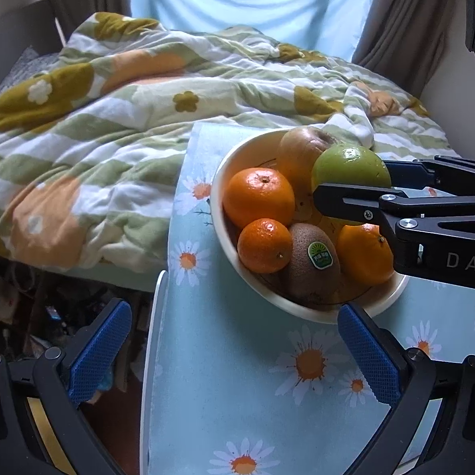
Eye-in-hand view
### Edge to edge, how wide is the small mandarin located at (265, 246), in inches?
1.4 inches.

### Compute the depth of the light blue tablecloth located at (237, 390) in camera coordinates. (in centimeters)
15.2 centimeters.

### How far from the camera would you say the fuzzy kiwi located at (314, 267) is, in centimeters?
16.0 centimeters.

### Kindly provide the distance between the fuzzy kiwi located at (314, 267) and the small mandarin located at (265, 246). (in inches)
1.6 inches.

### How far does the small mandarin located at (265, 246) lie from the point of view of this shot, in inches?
5.9 inches.

